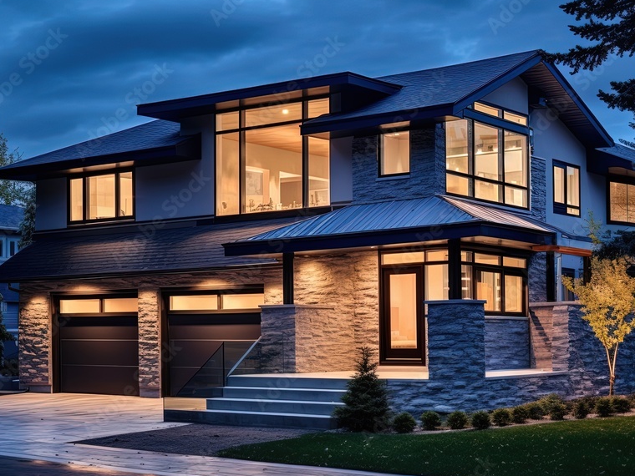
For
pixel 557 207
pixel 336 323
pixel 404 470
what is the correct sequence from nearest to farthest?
pixel 404 470 → pixel 336 323 → pixel 557 207

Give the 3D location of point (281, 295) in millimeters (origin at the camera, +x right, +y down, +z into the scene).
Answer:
(-960, 1515, 24470)

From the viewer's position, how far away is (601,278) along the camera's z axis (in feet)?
69.7

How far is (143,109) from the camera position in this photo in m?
26.5

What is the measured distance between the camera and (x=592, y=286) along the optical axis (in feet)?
69.7

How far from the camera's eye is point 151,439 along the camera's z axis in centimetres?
1723

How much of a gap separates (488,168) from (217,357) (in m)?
8.74

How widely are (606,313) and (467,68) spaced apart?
829cm

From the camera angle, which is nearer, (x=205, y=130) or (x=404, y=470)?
(x=404, y=470)

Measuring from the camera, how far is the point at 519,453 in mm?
13968

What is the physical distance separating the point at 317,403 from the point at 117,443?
13.5 feet

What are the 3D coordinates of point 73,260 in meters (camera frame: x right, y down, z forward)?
(-7.38, 0.67, 28.25)

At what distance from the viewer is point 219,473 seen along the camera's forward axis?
1335 centimetres

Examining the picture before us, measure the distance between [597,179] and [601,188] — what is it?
0.33m

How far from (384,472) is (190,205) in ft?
50.7

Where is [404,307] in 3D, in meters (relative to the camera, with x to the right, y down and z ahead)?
(2.15, 1.72, 22.66)

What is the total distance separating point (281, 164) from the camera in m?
26.0

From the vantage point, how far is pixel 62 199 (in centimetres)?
3028

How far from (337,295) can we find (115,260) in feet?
24.8

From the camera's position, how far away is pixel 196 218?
27157 millimetres

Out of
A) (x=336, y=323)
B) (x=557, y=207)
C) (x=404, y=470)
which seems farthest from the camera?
(x=557, y=207)

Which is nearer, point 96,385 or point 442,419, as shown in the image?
point 442,419

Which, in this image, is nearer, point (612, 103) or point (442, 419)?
point (612, 103)
